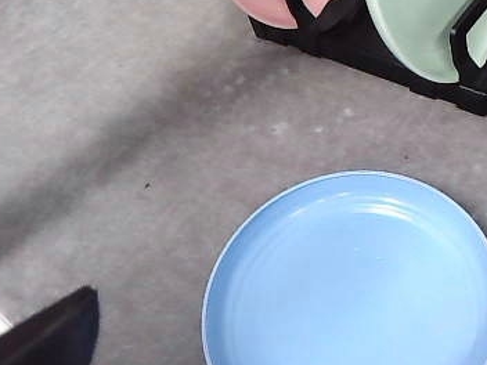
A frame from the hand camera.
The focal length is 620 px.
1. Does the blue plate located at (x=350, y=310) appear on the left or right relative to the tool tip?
right
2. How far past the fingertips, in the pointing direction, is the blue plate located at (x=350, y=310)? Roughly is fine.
Estimated 25 cm.
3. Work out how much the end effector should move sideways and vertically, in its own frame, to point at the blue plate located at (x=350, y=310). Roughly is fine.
It's 3 cm to the right and 18 cm down.
